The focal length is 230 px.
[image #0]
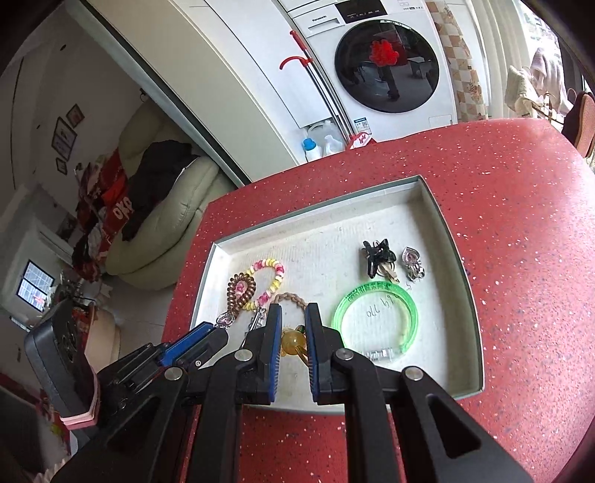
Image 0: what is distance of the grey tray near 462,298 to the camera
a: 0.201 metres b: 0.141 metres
b: 0.141 metres

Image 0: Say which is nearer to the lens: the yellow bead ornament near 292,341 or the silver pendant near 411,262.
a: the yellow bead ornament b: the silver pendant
a: the yellow bead ornament

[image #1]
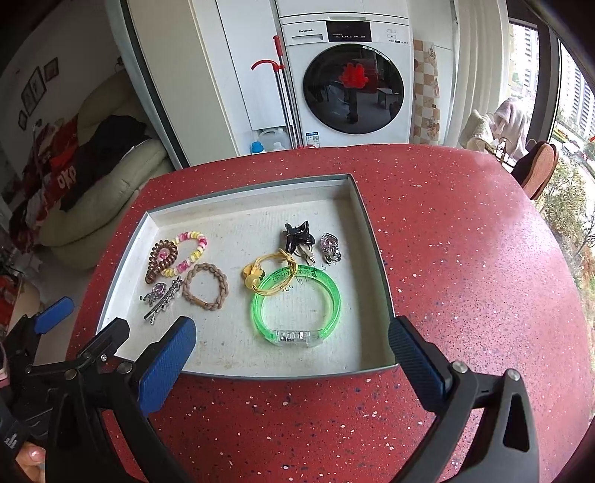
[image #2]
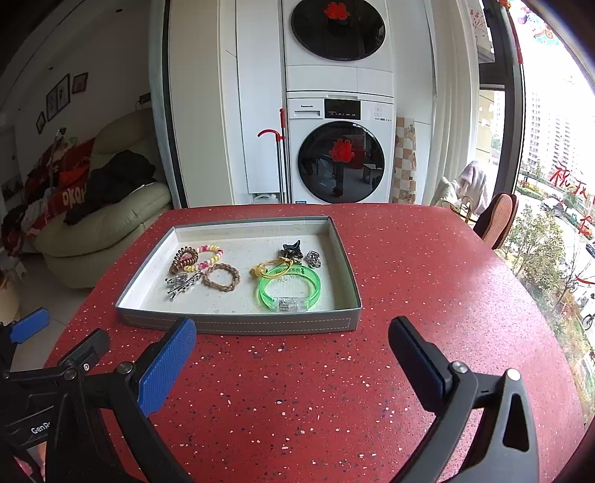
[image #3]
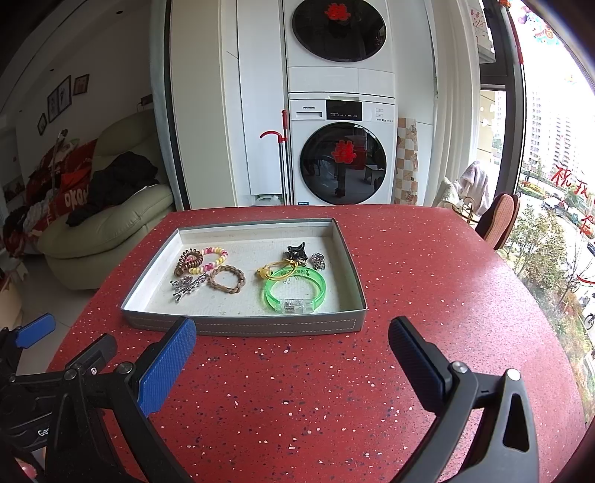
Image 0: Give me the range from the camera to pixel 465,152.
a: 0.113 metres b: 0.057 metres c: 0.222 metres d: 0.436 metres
c: 0.222 metres

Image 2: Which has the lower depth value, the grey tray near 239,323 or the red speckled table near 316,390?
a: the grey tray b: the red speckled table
b: the red speckled table

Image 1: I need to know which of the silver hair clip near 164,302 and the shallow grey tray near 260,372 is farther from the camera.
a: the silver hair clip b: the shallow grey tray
a: the silver hair clip

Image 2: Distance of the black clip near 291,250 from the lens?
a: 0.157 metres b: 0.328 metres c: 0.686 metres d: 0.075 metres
b: 0.328 metres

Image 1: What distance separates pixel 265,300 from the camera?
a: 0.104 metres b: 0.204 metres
b: 0.204 metres

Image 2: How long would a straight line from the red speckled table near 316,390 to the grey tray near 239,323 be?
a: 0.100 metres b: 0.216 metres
a: 0.100 metres

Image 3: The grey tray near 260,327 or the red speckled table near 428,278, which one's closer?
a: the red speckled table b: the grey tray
b: the grey tray

